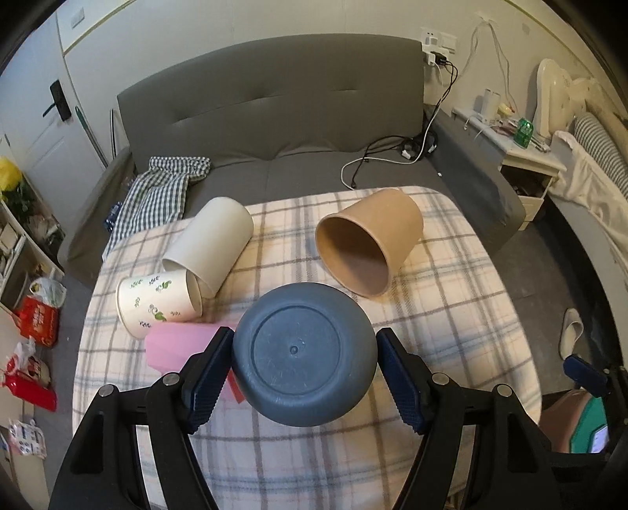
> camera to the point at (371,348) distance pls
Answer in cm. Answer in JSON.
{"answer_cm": 9.4}
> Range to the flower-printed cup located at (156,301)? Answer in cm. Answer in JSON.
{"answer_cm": 19.8}
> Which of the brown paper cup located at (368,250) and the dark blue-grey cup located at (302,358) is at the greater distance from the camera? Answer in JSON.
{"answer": "brown paper cup"}
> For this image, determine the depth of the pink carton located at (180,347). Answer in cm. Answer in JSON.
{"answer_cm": 16.8}
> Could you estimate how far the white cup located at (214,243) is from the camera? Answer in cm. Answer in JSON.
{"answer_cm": 23.1}
